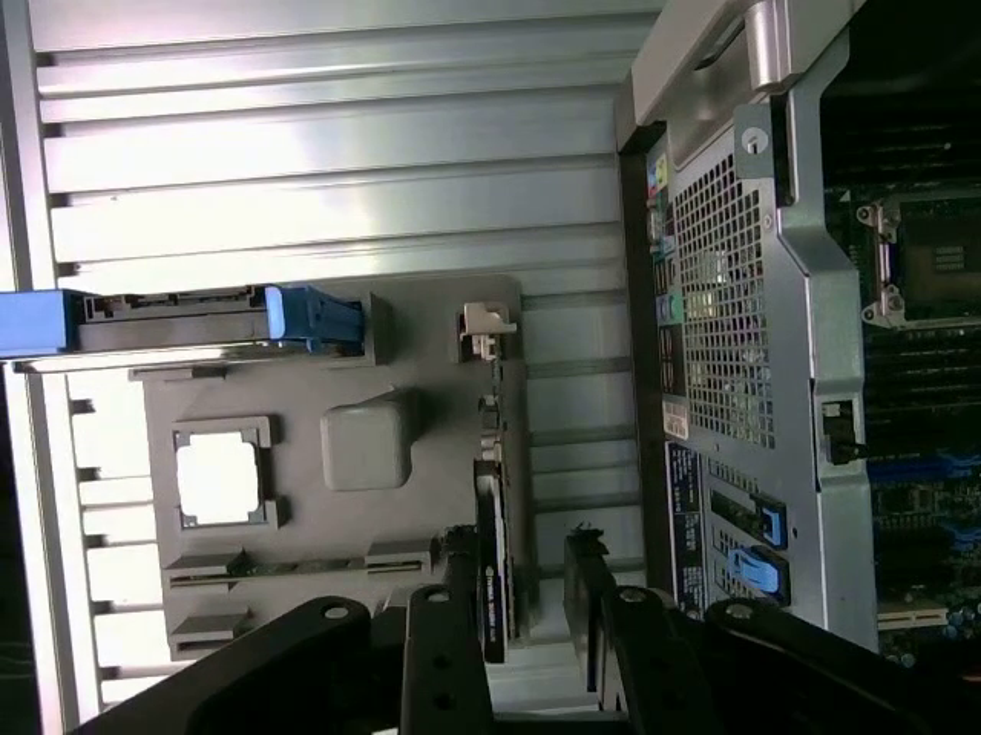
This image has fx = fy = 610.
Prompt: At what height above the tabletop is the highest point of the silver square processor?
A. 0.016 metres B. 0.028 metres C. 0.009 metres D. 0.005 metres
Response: B. 0.028 metres

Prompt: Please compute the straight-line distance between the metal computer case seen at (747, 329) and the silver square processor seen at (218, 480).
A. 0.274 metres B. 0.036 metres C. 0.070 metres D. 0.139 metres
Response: A. 0.274 metres

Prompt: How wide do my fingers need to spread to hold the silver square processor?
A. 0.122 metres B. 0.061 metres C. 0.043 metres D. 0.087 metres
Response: C. 0.043 metres

